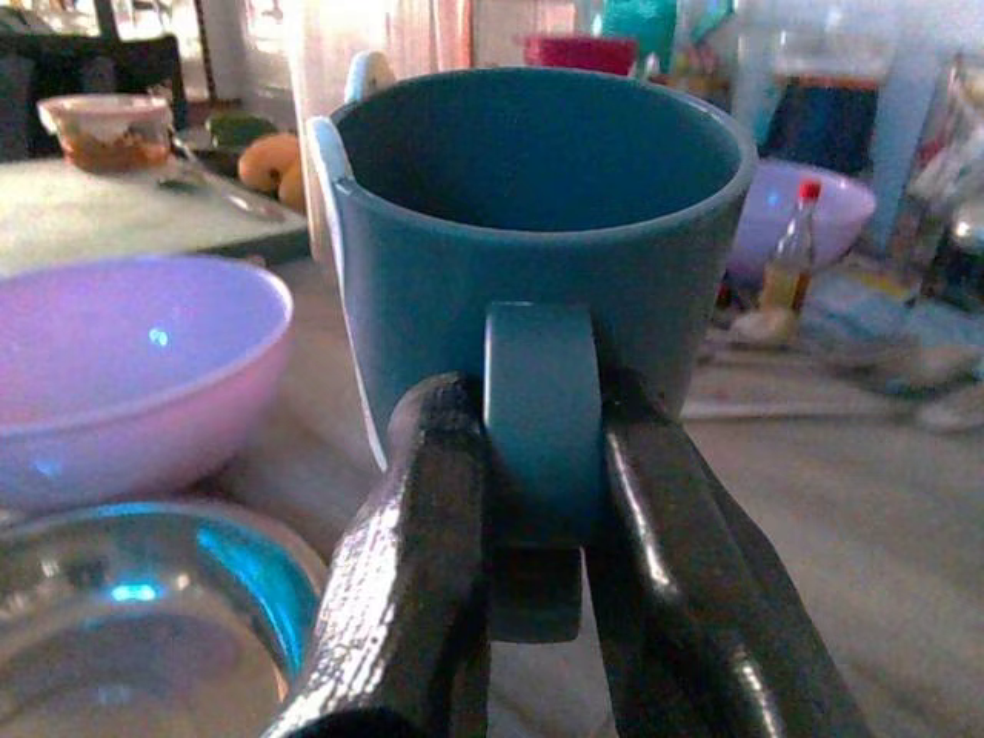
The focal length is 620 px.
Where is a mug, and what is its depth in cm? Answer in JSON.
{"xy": [525, 196], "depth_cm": 15.5}
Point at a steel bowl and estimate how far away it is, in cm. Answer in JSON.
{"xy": [220, 606], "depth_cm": 17.4}
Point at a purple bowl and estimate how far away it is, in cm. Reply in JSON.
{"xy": [846, 208], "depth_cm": 39.8}
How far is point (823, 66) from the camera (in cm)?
46.7
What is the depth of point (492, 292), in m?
0.085
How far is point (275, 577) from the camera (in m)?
0.172
